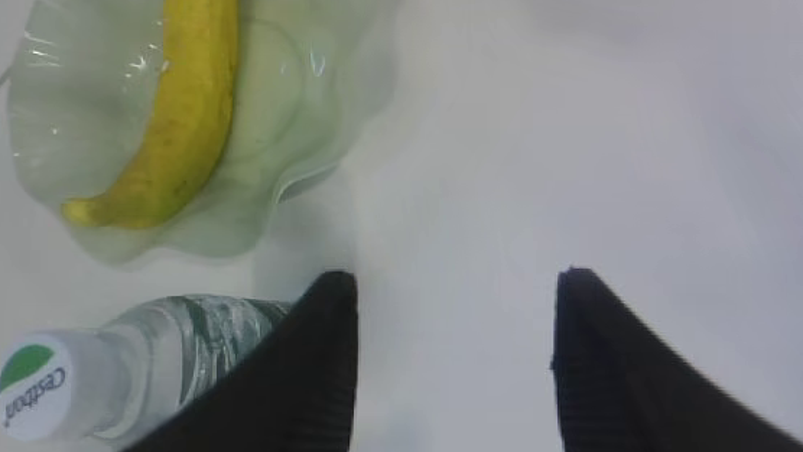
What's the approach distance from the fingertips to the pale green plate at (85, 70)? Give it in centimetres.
30.4 cm from the fingertips.
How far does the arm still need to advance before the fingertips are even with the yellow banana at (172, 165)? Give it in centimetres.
Close to 23.7 cm.
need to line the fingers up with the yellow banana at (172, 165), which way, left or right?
Looks like left.
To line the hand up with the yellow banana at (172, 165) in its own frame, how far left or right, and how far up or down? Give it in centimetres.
You'd move 14.3 cm left and 7.5 cm down.
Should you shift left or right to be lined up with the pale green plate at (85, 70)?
Going by the photo, left.
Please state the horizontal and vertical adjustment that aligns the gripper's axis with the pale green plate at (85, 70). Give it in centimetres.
You'd move 21.3 cm left and 4.3 cm down.
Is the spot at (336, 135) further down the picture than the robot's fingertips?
No.
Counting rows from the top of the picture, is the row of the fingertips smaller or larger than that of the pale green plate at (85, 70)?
The row number is larger for the fingertips.
